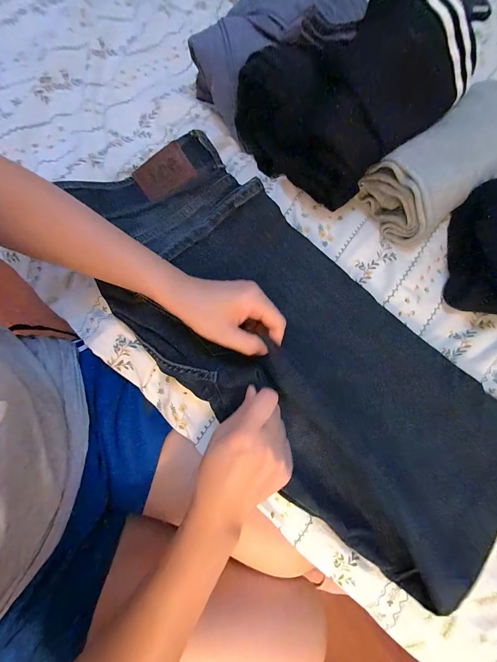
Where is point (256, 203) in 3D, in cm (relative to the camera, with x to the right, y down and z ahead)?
(1.3, -15.5, 34.8)

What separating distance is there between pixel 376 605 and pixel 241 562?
0.496 ft

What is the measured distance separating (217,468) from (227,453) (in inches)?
0.61

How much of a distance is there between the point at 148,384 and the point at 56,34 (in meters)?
0.599

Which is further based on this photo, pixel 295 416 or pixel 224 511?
pixel 295 416

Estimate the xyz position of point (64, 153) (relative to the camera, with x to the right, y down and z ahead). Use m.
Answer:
(-0.256, -0.250, 0.428)

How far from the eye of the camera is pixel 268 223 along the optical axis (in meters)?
0.349

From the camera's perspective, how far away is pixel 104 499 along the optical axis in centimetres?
34.2

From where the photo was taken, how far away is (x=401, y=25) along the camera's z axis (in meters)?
0.323

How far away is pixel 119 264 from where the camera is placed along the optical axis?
11.26 inches

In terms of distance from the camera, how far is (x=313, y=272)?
1.143 ft

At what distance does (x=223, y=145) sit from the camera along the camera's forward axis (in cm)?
42.9

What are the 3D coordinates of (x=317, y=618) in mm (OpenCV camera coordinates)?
(80, 324, 295)

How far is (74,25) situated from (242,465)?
72.1cm

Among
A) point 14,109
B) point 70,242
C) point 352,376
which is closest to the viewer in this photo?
point 70,242

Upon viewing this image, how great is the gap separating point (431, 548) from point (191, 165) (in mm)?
495

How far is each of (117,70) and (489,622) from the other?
84.0 centimetres

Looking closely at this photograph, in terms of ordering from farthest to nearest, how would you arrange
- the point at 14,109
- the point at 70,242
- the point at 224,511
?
the point at 14,109 > the point at 70,242 > the point at 224,511

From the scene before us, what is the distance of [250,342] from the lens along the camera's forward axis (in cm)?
28.2

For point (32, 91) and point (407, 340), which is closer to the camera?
point (407, 340)

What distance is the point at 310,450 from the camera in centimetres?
29.3

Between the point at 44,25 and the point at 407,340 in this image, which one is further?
the point at 44,25

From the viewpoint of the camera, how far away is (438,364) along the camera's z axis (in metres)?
0.305
